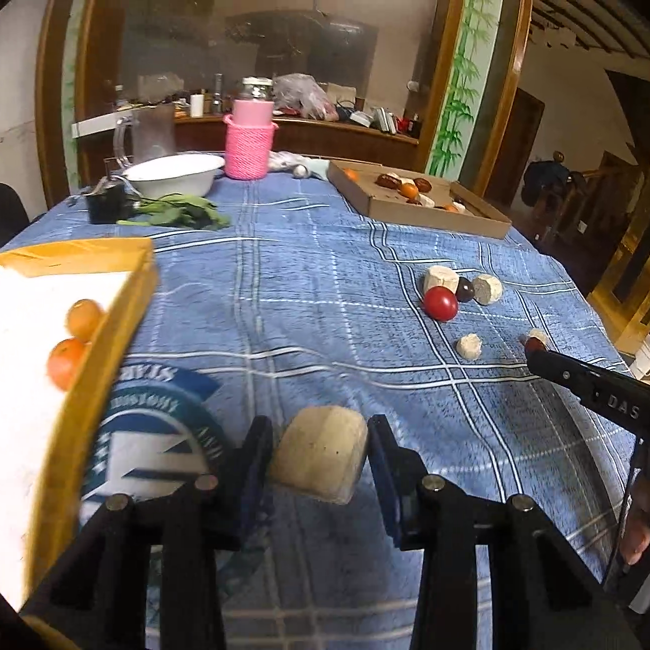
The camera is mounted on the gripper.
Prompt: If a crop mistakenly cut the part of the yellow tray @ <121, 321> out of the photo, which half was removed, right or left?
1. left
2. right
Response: 1

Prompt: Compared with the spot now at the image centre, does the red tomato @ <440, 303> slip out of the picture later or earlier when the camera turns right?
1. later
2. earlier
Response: 1

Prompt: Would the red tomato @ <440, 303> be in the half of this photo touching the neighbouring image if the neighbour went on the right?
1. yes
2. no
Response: 1

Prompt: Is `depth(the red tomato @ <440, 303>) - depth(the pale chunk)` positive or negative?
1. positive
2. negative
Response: 1

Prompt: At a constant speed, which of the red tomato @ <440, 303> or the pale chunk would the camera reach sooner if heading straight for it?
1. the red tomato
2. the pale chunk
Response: 2

